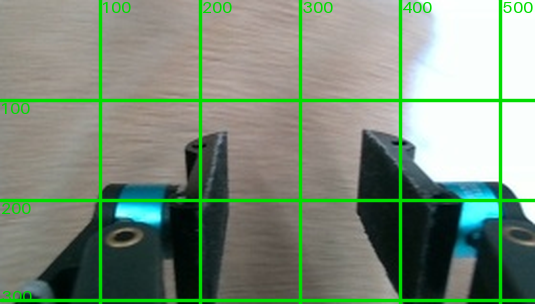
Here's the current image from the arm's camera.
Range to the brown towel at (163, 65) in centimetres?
roughly 23.6 cm
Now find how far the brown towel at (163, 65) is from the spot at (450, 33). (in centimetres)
roughly 16.7 cm
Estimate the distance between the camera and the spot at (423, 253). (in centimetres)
roughly 8.0 cm
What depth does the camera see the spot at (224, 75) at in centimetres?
roughly 23.1 cm
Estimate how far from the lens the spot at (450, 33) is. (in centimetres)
roughly 24.4 cm
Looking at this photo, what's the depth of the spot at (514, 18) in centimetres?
roughly 24.7 cm
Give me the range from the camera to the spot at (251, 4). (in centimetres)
roughly 25.5 cm
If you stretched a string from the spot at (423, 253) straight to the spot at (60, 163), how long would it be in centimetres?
roughly 19.5 cm
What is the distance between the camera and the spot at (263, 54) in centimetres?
roughly 23.6 cm
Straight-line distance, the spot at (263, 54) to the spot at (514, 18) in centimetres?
roughly 15.0 cm
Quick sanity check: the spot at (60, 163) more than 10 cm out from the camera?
yes
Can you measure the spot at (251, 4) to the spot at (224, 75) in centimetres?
roughly 5.5 cm
